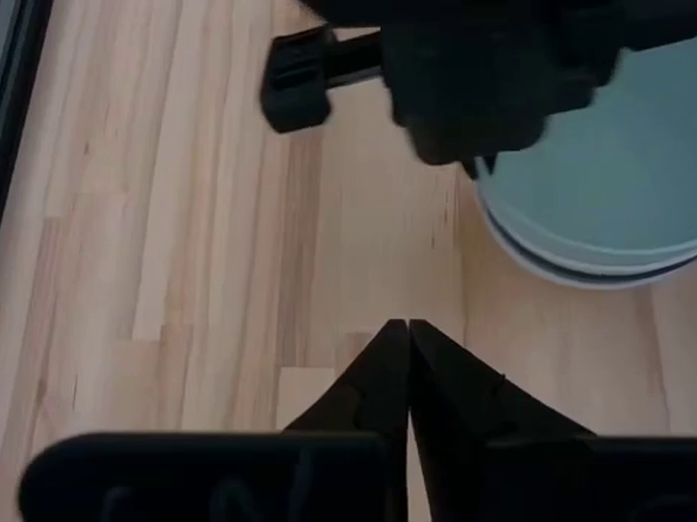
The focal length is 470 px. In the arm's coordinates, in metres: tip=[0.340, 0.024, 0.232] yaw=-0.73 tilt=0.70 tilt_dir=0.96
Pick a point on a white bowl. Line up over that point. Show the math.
White bowl: pixel (651, 171)
Where the gripper would land: (421, 404)
Offset right in the image ≈ 0.136 m
Offset up in the image ≈ 0.121 m
Image right, in the arm's axes = (cos(yaw), sin(yaw)) = (cos(-0.73), sin(-0.73)) = (0.745, -0.667)
Image up, in the arm's axes = (-sin(yaw), cos(yaw)) = (0.667, 0.745)
Move = offset right * image right + offset up * image up = 0.136 * (0.745, -0.667) + 0.121 * (0.667, 0.745) = (0.182, -0.001) m
Goal = tip + move = (0.340, 0.024) + (0.182, -0.001) = (0.522, 0.023) m
Length of the move = sqrt(0.182^2 + (-0.001)^2) = 0.182 m
Lined up before the move (within 0.02 m)? 0.182 >= 0.02, so no
